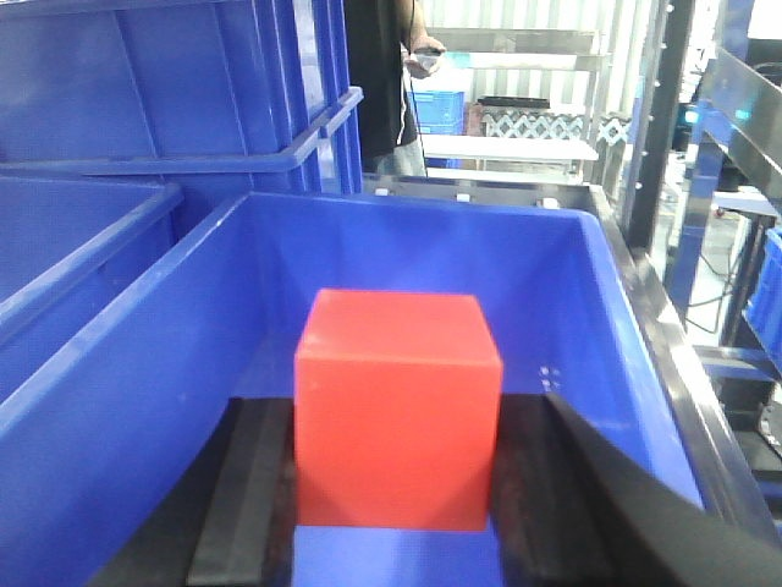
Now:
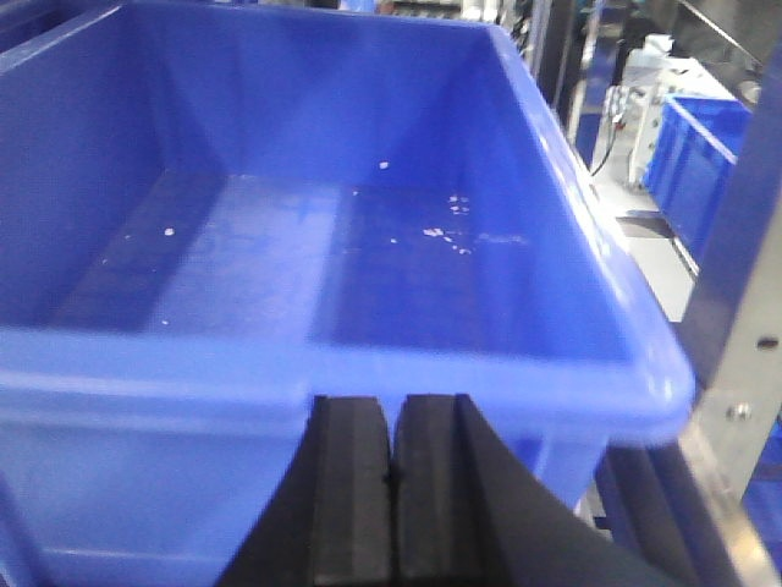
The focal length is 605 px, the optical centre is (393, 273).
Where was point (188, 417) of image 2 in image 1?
out of view
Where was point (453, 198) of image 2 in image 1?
[545, 370]
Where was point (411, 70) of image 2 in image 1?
[502, 252]
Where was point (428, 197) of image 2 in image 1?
[517, 369]
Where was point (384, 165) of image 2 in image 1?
hidden
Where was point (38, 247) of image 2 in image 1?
[156, 447]
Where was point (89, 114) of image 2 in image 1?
[208, 308]
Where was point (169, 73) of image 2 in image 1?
[278, 252]
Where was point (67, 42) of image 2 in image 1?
[195, 252]
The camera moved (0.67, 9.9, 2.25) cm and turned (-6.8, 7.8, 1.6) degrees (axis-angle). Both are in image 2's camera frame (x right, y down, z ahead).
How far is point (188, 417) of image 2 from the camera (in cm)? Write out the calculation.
In image 1: out of view, so can't triangulate
Depth ≈ 17.3 cm
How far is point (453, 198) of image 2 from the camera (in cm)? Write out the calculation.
In image 1: (545, 370)
Lens distortion: small
With the camera's turn undone = (545, 370) rotated by (6.8, -7.8, -1.6) degrees = (460, 293)
Shift in y = 293 - 198 = 95 px
Pixels from centre = 293 - 273 = 20 px
Depth = (focal length * move down - pixels from centre * move ahead) / shift = (605 * 9.9 - 20 * 2.25) / 95 = (5989.5 - 45) / 95 = 5944.5 / 95 = 62.6 cm
